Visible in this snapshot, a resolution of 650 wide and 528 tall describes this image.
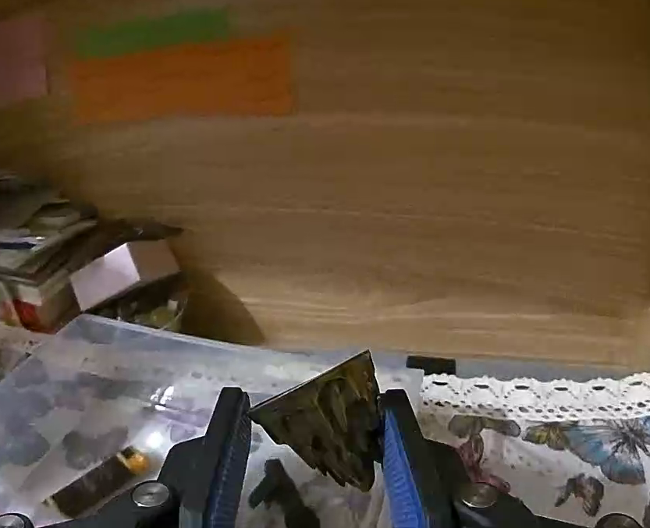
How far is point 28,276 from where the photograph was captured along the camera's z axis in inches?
13.61

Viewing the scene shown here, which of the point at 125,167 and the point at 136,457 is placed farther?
the point at 125,167

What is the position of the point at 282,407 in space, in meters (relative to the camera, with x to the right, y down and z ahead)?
(-0.010, 0.036, 0.117)

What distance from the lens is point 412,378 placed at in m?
0.36

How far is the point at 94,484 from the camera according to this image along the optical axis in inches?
10.35

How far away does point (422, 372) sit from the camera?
0.37 metres

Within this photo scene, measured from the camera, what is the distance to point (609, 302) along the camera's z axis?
14.60 inches

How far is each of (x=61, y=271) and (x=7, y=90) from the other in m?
0.21

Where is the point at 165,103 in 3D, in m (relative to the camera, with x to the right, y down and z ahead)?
(-0.133, -0.137, 0.375)

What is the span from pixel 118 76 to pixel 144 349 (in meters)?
0.23

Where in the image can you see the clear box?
(136, 419)

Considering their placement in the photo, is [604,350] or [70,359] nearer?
[70,359]

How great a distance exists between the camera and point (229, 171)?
15.48 inches

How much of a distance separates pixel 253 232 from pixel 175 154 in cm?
9.8

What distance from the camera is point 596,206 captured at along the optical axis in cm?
34.1

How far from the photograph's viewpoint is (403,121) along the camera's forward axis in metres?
0.35

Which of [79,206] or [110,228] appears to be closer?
[110,228]

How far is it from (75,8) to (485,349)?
0.48m
